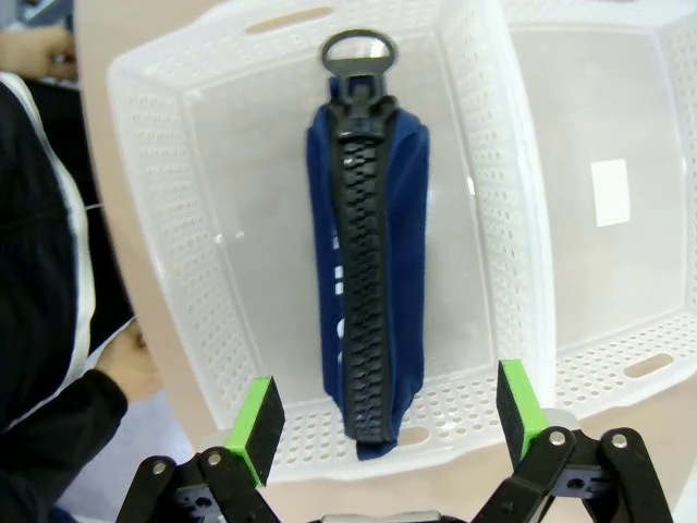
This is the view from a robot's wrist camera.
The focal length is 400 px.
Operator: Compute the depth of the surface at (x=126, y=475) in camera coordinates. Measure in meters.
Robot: 1.532 m
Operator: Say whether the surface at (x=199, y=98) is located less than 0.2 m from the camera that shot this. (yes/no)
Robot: no
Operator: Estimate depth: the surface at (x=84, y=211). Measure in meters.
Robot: 0.314 m
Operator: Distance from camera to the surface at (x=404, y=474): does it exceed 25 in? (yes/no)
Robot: no
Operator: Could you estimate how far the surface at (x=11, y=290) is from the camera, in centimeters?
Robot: 23.3 cm
